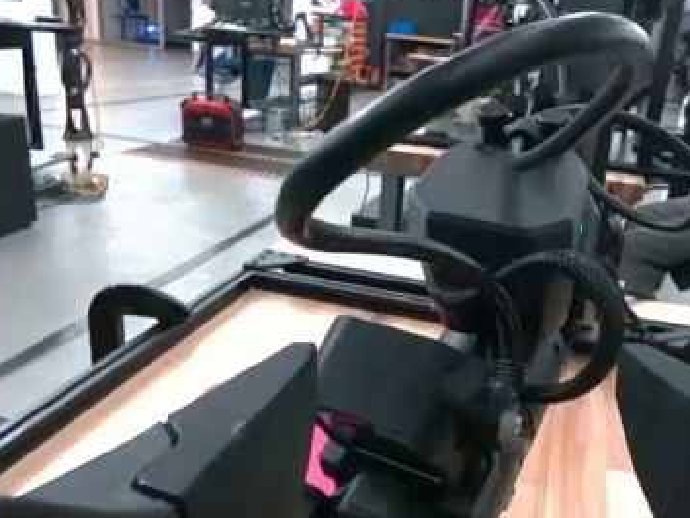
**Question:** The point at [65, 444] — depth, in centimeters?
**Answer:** approximately 50.6 cm

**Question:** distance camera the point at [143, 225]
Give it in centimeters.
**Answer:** approximately 374.4 cm

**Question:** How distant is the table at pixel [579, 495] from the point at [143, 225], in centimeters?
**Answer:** approximately 355.3 cm

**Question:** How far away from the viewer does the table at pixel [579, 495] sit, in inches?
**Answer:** approximately 18.0 in

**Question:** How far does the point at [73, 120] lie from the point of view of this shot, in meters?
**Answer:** approximately 4.431 m

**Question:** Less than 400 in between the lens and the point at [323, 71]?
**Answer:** yep

